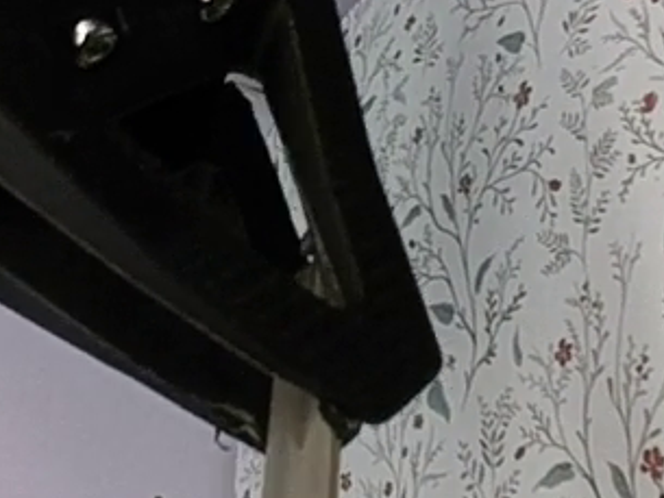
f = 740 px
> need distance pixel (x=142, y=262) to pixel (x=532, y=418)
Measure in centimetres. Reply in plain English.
About 34.8 centimetres apart.
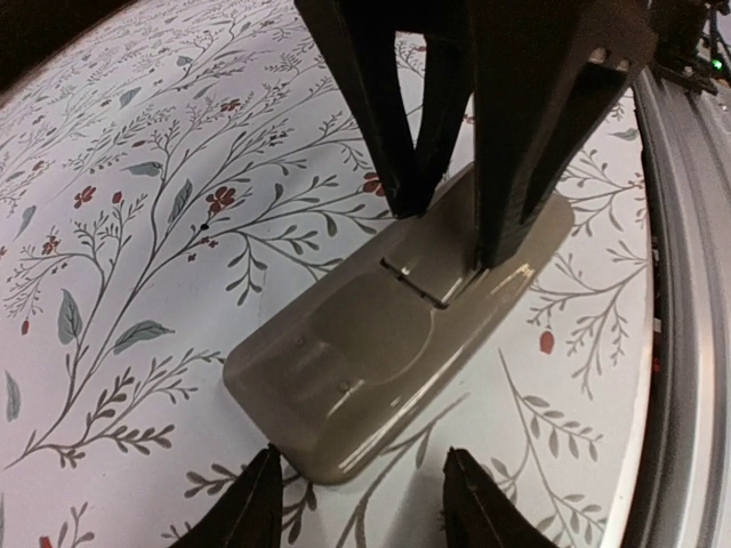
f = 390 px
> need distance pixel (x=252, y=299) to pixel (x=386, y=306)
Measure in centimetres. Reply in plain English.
About 5.7 centimetres apart.
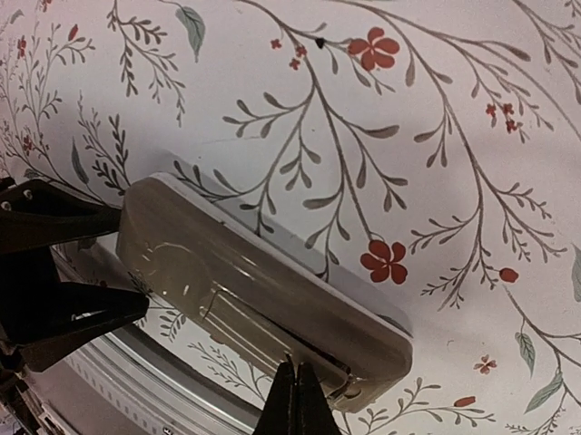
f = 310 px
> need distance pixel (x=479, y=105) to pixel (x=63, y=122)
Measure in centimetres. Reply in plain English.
About 20.7 centimetres apart.
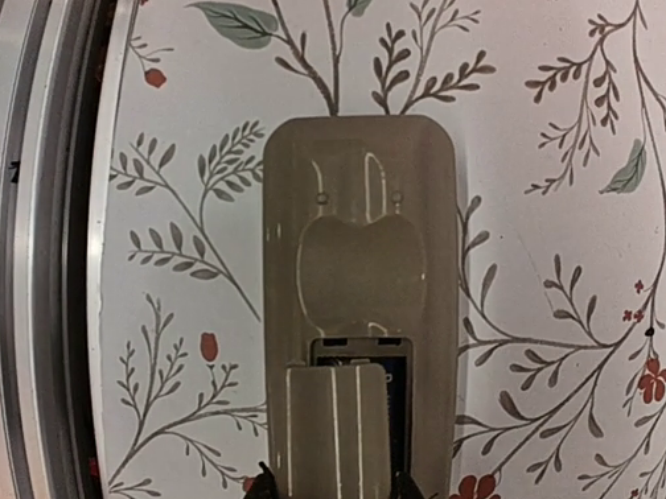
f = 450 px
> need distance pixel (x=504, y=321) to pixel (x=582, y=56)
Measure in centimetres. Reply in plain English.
About 9.5 centimetres apart.
